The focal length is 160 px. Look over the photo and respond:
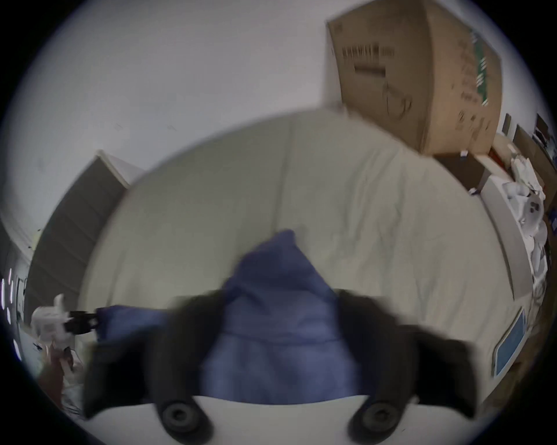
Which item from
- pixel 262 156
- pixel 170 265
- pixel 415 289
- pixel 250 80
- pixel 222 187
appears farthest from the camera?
pixel 250 80

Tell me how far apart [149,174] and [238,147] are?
587mm

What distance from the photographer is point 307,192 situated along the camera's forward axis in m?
0.304

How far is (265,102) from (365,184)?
0.694 metres

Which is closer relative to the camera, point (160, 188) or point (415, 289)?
point (415, 289)

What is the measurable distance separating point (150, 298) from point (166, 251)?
10.7 centimetres

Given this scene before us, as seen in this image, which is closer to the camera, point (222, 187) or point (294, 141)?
point (222, 187)

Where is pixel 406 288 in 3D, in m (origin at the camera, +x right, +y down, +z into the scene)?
(0.168, 0.087, 0.162)

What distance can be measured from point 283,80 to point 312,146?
0.514m

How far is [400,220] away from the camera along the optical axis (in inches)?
8.76

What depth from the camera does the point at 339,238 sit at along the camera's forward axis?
23.2 centimetres

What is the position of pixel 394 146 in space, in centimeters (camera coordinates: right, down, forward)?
(32.1, -21.2, 35.0)

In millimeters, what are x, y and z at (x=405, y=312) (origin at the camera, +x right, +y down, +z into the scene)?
(159, 113, 145)

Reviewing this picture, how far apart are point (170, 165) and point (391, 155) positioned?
0.860 metres

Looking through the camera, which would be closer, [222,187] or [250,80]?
[222,187]

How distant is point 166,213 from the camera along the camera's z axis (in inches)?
15.31

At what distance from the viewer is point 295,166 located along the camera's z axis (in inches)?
14.48

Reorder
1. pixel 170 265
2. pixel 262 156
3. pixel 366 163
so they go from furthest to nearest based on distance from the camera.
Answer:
pixel 262 156, pixel 366 163, pixel 170 265

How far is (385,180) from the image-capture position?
0.280 m

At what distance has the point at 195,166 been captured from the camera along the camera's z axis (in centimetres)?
52.2

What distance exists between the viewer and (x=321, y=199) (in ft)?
0.939

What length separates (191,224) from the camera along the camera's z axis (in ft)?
1.080

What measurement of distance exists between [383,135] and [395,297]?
466mm
